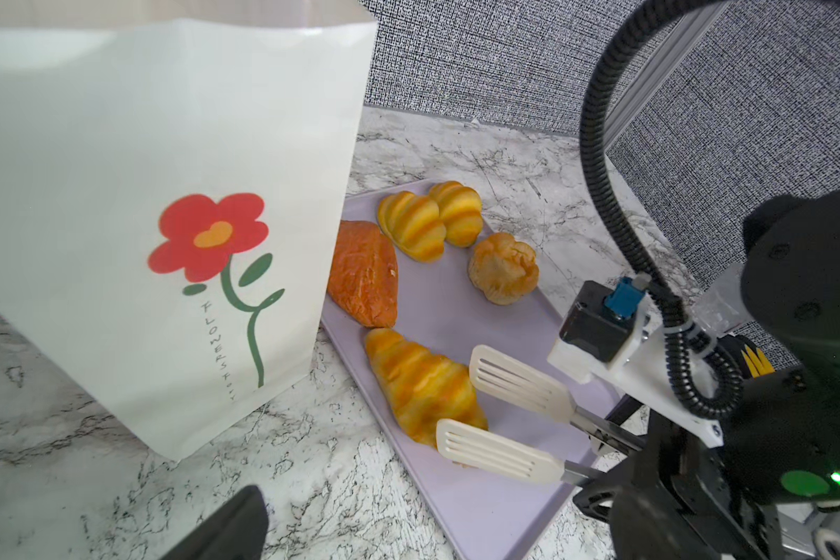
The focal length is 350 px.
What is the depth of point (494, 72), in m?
0.622
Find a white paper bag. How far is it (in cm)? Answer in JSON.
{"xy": [137, 132], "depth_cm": 8.2}
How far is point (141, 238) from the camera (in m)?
0.105
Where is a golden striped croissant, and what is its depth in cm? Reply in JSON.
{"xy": [411, 222], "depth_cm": 40.2}
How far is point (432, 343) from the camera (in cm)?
37.4
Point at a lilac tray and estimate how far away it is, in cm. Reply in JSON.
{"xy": [491, 511], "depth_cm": 31.2}
